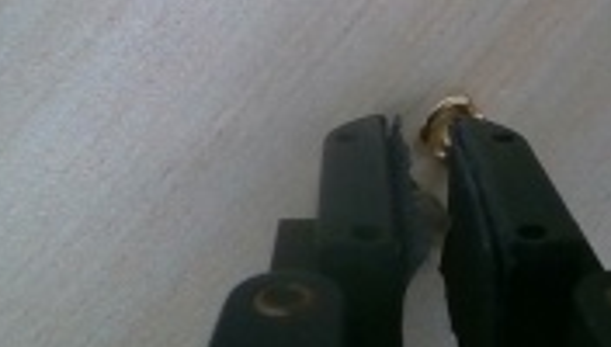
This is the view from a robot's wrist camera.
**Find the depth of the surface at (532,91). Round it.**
~0.11 metres

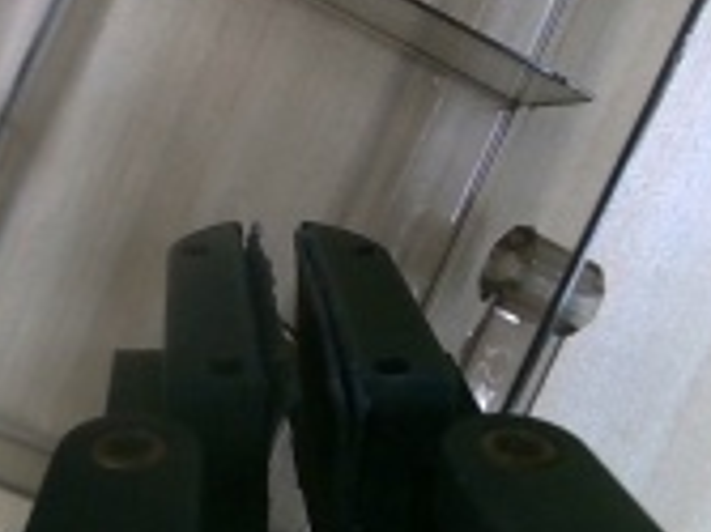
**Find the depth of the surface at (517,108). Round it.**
~0.14 metres

